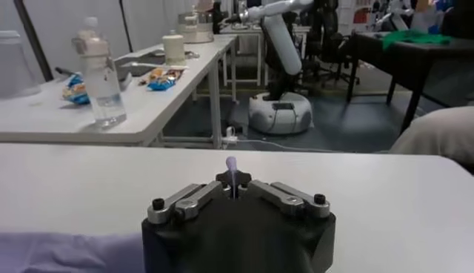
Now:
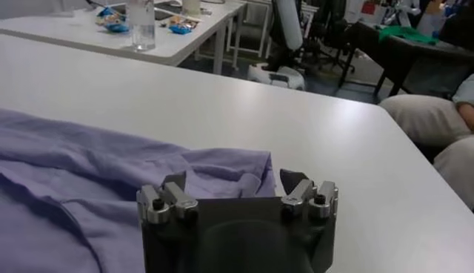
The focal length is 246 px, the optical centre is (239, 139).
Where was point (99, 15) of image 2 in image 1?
[68, 86]
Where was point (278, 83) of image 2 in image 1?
[283, 113]
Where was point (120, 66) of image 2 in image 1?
[69, 164]
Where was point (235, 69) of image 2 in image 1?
[235, 103]
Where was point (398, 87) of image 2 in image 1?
[418, 94]
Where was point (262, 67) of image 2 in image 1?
[263, 97]
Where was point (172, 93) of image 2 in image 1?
[134, 205]
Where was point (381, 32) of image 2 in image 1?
[384, 40]
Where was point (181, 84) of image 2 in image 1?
[150, 181]
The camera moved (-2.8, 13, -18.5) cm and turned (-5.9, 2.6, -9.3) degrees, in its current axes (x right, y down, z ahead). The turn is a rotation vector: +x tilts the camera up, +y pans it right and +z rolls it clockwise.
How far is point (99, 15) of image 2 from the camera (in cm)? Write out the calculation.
Same point in image 1: (68, 86)
Lens distortion: small
Without the rotation = (68, 86) rotated by (5.9, -2.6, 9.3) degrees = (58, 26)
Parallax in x = 58 - 99 = -41 px
Pixels from centre = 58 - 239 = -181 px
Depth = (focal length · move right - pixels from centre · move ahead) / parallax = (246 · (-2.8) - (-181) · (-18.5)) / (-41) = (-688.8 - 3348.5) / (-41) = -4037.3 / (-41) = 98.5 cm
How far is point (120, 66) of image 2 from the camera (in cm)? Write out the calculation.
Same point in image 1: (69, 164)
Lens distortion: small
Without the rotation = (69, 164) rotated by (5.9, -2.6, 9.3) degrees = (52, 109)
Parallax in x = 52 - 120 = -68 px
Pixels from centre = 52 - 239 = -187 px
Depth = (focal length · move right - pixels from centre · move ahead) / parallax = (246 · (-2.8) - (-187) · (-18.5)) / (-68) = (-688.8 - 3459.5) / (-68) = -4148.3 / (-68) = 61.0 cm
